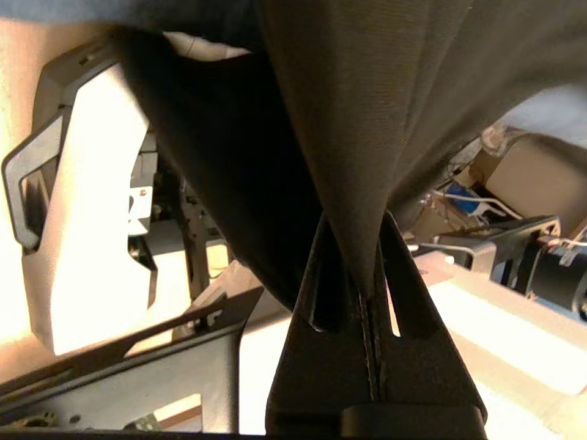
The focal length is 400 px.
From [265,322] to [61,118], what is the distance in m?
0.36

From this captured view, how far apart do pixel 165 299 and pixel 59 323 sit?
0.556 feet

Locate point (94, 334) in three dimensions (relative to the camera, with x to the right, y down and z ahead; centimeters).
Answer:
(-32.9, 19.0, 67.4)

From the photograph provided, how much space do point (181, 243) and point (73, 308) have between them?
188mm

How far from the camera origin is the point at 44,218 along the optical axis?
1.808 ft

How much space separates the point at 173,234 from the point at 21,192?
0.23 m

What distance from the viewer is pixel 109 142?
0.51m

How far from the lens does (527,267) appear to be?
523 mm

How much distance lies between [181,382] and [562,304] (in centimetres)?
47.8

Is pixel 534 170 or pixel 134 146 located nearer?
pixel 134 146

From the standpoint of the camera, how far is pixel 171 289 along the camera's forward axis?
73.9 centimetres

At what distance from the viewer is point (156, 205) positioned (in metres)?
0.65

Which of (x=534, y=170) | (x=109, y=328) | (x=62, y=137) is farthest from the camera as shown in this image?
(x=534, y=170)

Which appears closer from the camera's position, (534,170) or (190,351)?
(190,351)

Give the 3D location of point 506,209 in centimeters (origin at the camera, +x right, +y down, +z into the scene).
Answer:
(69.9, -3.3, 126.8)

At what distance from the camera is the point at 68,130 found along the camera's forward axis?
0.48m

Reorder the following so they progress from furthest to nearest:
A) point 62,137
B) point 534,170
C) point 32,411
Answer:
point 534,170 > point 62,137 > point 32,411

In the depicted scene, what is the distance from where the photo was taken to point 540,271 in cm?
51.4

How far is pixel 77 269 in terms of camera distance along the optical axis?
59.5cm

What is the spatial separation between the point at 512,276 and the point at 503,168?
2.980ft

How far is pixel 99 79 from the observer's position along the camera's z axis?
467mm

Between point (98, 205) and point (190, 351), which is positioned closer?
point (190, 351)

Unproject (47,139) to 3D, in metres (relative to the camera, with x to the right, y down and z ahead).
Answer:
(-0.287, -0.094, 0.483)
